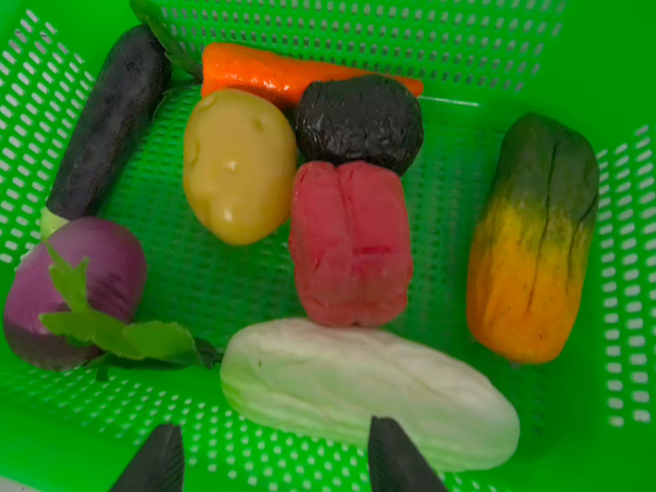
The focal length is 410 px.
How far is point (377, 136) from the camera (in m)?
0.209
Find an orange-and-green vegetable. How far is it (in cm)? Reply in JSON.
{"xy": [537, 224], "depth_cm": 18.7}
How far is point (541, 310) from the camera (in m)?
0.176
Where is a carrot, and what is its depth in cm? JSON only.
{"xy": [264, 74], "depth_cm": 25.0}
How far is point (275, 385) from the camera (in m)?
0.181
